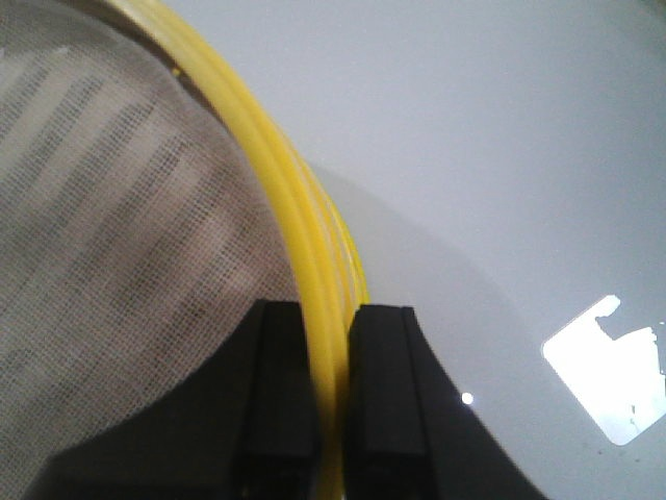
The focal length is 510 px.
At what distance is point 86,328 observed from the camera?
0.158 metres

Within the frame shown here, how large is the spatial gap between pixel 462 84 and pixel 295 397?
199 mm

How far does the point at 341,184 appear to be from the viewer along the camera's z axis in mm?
242

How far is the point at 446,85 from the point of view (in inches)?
9.62

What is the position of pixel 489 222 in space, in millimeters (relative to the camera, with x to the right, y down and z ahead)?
(71, -2, 233)

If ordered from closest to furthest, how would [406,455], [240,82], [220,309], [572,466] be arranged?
[406,455] → [240,82] → [220,309] → [572,466]

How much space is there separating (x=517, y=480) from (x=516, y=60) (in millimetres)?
217

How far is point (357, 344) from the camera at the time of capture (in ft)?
0.325

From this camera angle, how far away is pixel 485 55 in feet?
0.804

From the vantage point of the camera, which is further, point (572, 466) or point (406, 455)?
point (572, 466)

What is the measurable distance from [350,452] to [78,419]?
113 mm

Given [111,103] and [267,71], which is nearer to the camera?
[111,103]

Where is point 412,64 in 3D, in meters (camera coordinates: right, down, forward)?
(0.038, -0.079, 0.248)

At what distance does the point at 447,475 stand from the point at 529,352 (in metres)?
0.172

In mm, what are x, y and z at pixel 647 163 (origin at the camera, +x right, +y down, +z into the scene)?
(141, -29, 231)

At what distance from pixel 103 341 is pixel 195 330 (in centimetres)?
2.9

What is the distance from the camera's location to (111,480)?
0.060 metres

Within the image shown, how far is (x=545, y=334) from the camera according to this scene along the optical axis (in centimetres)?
22.4

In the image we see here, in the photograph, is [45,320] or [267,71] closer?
[45,320]

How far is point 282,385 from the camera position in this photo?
0.280 ft

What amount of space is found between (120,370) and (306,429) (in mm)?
102

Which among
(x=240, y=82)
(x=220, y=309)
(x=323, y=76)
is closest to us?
(x=240, y=82)

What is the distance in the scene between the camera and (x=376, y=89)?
247 mm
